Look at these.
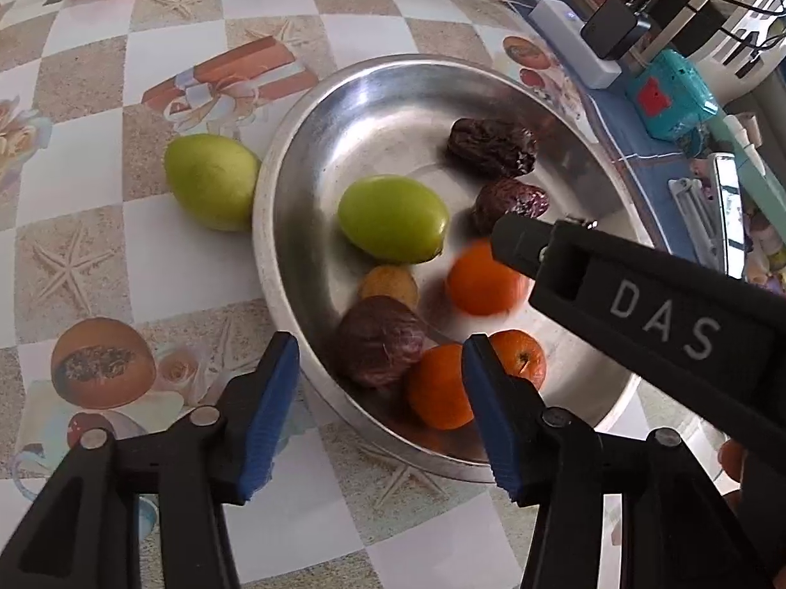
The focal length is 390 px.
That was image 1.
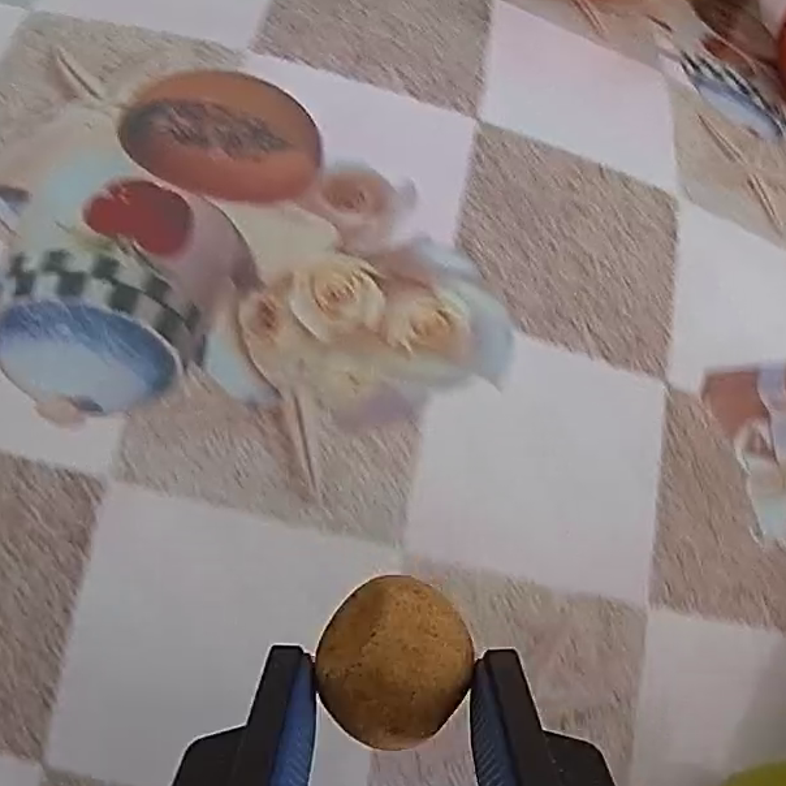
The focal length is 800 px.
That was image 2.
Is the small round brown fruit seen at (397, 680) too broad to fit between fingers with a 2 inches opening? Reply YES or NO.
NO
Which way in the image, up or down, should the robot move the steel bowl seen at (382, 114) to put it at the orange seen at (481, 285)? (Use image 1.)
Down
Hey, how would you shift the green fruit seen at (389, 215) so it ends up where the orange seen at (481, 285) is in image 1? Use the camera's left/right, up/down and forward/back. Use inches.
1.6 inches to the right; 1.2 inches down; 0.1 inches forward
